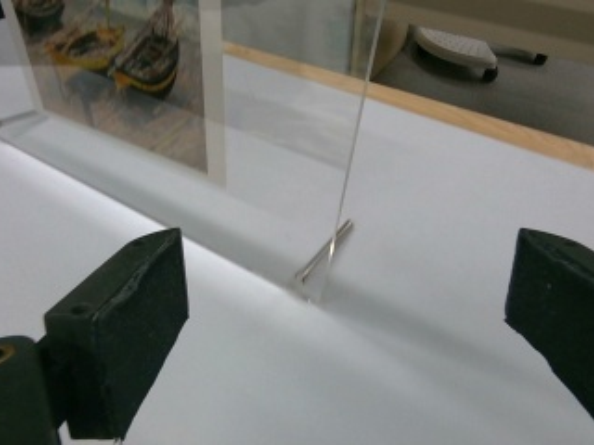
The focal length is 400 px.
the spot at pixel (x=424, y=414) depth (from camera) (meters) = 0.193
proximity winner the spot at pixel (x=420, y=240) vs the spot at pixel (x=305, y=321) = spot at pixel (x=305, y=321)
farther target (the spot at pixel (x=52, y=184), the spot at pixel (x=505, y=330)) = spot at pixel (x=52, y=184)
the spot at pixel (x=95, y=399) camera distance (meters) = 0.067
Euclidean distance the spot at pixel (x=420, y=240) to the spot at pixel (x=305, y=321) (meters) = 0.101
